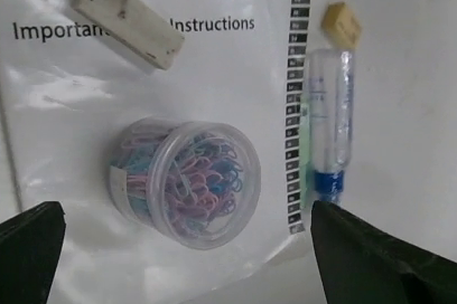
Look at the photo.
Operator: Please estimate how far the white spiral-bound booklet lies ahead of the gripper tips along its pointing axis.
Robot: 7.3 cm.
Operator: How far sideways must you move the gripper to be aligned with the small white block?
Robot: Left 3.0 cm.
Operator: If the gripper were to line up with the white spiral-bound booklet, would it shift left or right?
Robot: Left.
